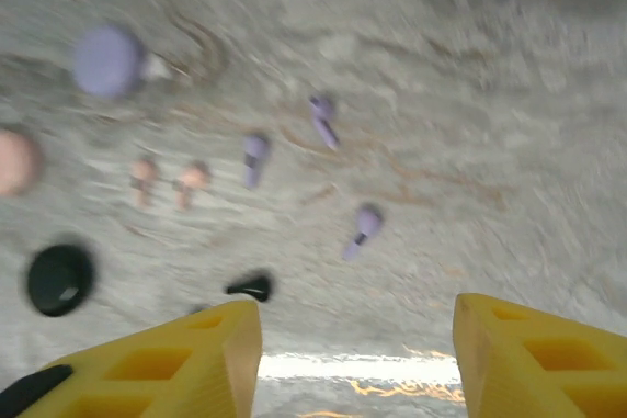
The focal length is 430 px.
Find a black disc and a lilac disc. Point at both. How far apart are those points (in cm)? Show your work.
Black disc: pixel (60, 278), depth ≈ 28.7 cm
Lilac disc: pixel (107, 60), depth ≈ 28.3 cm
Offset across the image ≈ 15.0 cm
Depth offset = 28.7 − 28.3 = 0.4 cm
Straight-line distance = √(offset across the image² + depth offset²) = √(15.0² + 0.4²) = 15.0 cm
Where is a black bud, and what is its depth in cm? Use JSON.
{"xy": [252, 284], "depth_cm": 26.2}
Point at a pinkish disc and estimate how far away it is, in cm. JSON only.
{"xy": [13, 162], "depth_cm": 30.1}
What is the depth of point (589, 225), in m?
0.224
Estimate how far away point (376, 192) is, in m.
0.253
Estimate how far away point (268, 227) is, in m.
0.269
